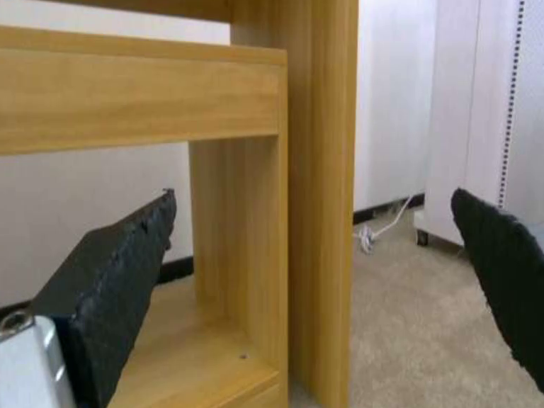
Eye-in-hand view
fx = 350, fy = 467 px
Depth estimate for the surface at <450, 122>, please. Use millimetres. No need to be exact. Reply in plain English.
Approximately 1132 mm.
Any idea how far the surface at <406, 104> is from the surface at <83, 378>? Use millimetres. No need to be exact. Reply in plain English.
Approximately 1704 mm.
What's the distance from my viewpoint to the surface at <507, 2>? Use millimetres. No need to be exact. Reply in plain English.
The camera is 928 mm from the surface at <507, 2>.
